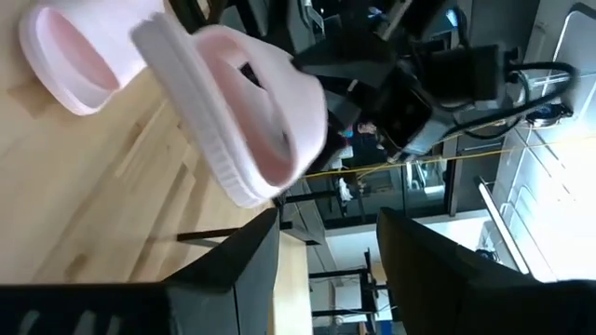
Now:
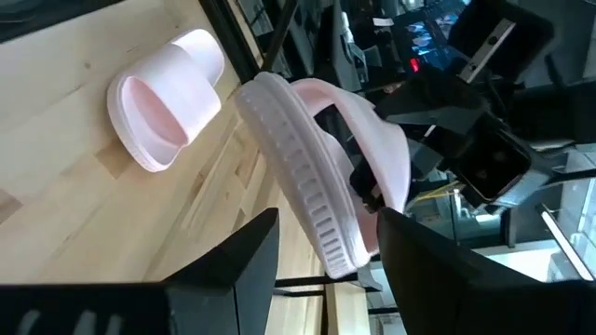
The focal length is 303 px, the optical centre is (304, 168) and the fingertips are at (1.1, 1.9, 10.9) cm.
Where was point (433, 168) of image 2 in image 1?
[354, 121]
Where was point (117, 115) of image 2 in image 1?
[32, 49]
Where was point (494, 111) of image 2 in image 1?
[412, 70]
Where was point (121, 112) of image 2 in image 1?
[37, 46]
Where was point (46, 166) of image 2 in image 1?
out of view
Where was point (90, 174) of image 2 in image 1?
[2, 110]
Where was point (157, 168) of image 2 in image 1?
[84, 112]
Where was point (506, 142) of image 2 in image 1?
[415, 96]
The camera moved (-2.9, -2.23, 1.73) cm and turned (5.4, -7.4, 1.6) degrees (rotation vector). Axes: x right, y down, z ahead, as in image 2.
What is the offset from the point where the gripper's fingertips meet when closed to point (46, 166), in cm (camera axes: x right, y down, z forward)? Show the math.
In image 1: out of view, so can't triangulate
Depth by eye ≈ 23.7 cm
Right of the camera ≈ -20.5 cm
Down from the camera ≈ -0.2 cm
From the fingertips = (right, down, depth) − fingertips = (-20.5, -0.2, 23.7) − (1.1, 1.9, 10.9) = (-21.6, -2.1, 12.8) cm
Is that point where the fingertips would close? no
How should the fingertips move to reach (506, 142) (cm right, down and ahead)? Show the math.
In image 1: (415, 96)
Lens distortion: small
With the camera's turn undone = (415, 96) rotated by (-5.4, 7.4, -1.6) degrees = (457, 119)
Shift in x = 457 − 506 = -49 px
Pixels from centre = 457 − 304 = 153 px
Depth = (focal length × move right − pixels from centre × move ahead) / shift = (303 × (-2.9) − 153 × 1.73) / (-49) = (-878.7 − 264.69) / (-49) = -1143.39 / (-49) = 23.3 cm
Right of the camera ≈ 15.7 cm
Down from the camera ≈ -2.0 cm
From the fingertips = (right, down, depth) − fingertips = (15.7, -2.0, 23.3) − (1.1, 1.9, 10.9) = (14.6, -3.9, 12.4) cm
Is that point where the fingertips would close? no
